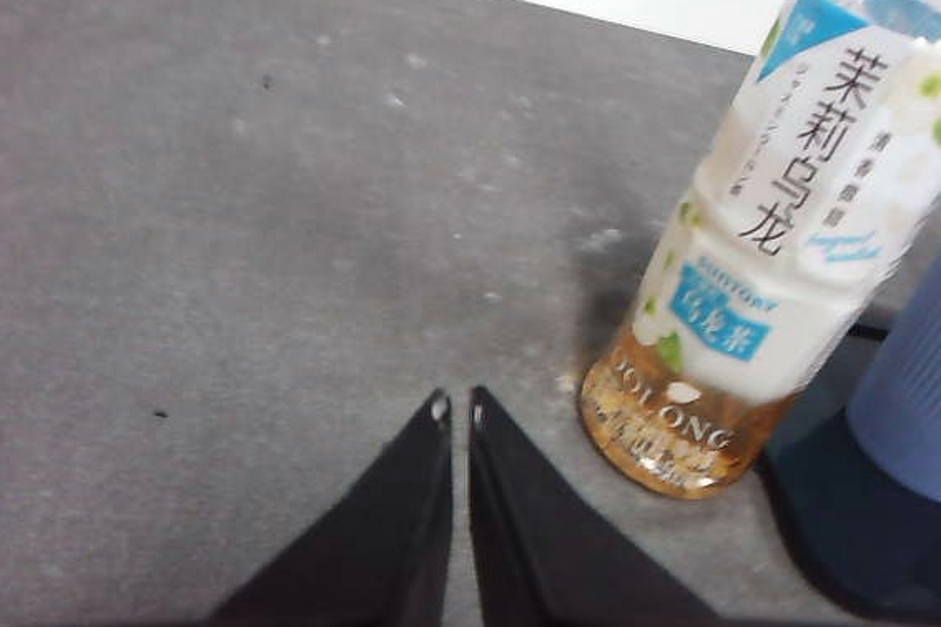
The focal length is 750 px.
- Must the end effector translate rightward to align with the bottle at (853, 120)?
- Yes.
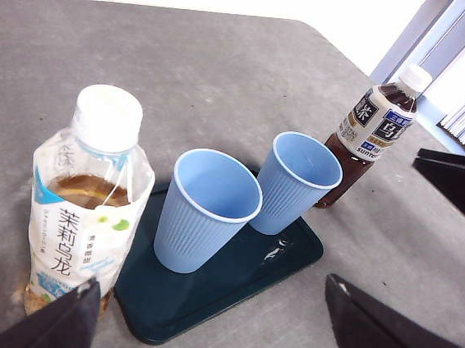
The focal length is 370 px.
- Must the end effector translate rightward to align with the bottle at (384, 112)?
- Yes.
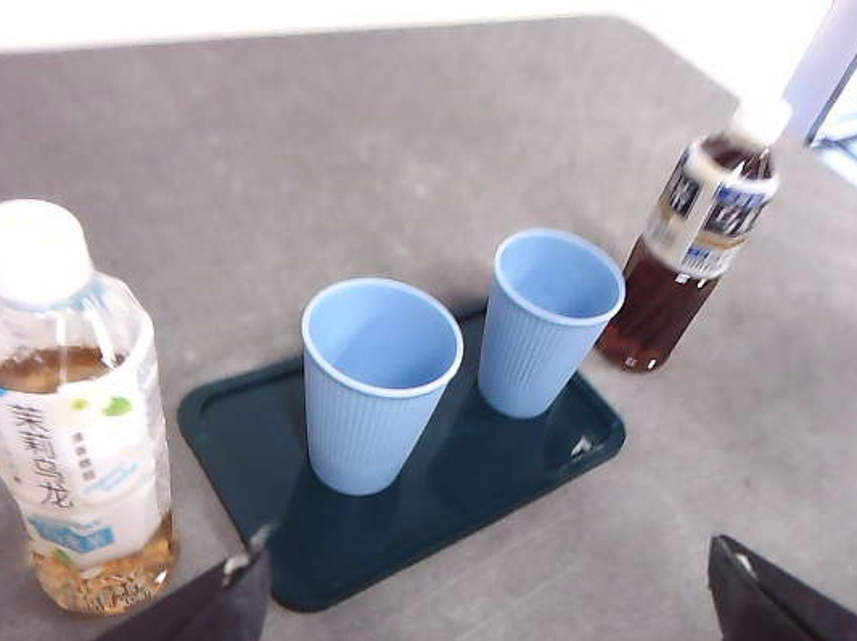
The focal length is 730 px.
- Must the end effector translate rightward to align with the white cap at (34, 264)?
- No.
